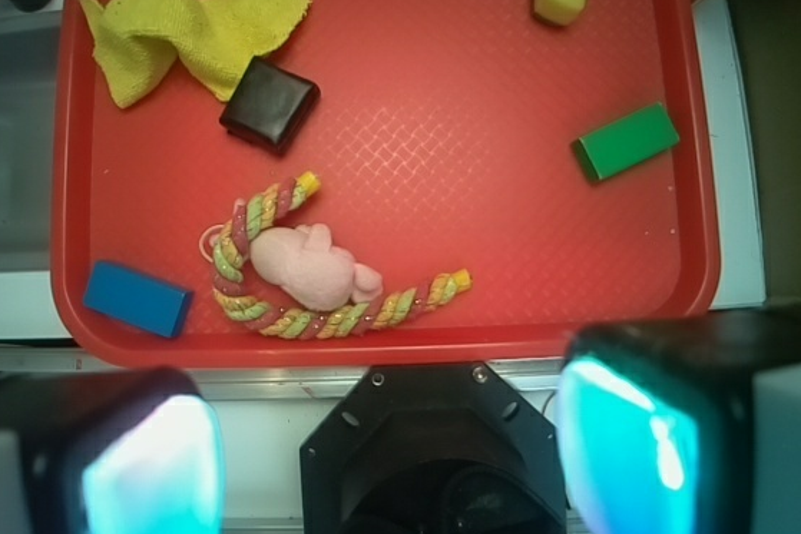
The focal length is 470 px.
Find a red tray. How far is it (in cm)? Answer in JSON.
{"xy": [452, 110], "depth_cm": 30.2}
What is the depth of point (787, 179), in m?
0.287
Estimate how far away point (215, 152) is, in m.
0.295
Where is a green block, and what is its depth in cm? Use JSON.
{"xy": [642, 135], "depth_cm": 29.2}
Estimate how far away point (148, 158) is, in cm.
29.4
